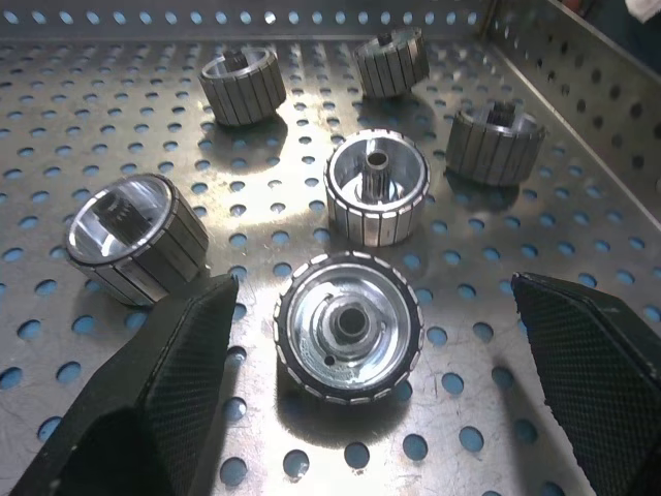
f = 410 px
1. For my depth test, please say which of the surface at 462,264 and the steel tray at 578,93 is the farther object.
The steel tray at 578,93
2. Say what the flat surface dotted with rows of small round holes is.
It is the bottom of a perforated metal tray or bin.
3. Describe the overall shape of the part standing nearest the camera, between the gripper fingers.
It is a short, hollow cylinder with a round hub in its centre.
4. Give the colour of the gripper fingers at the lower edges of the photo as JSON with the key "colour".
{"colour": "black"}
